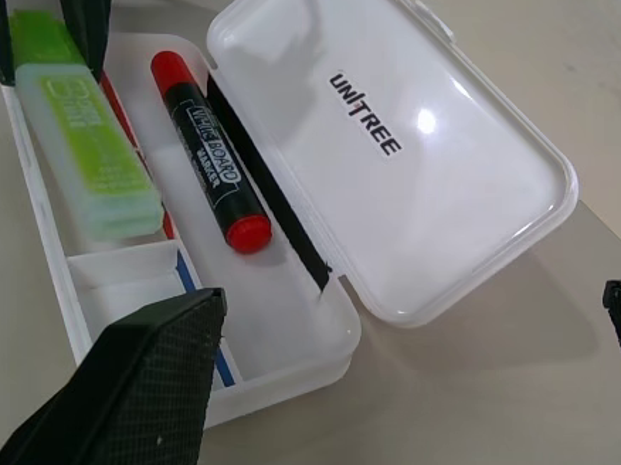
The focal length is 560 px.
- Swiping on a touchscreen showing this image from the lid straight over to the red cap at pixel <247, 236>, would the swipe go right or left?
= left
- If the photo were cut along a vertical line running between the lid and the red cap at pixel <247, 236>, which piece would hold the lid, the right or left one?
= right
- Is it a mistake to think the lid is smaller in real life than the red cap at pixel <247, 236>?
= yes
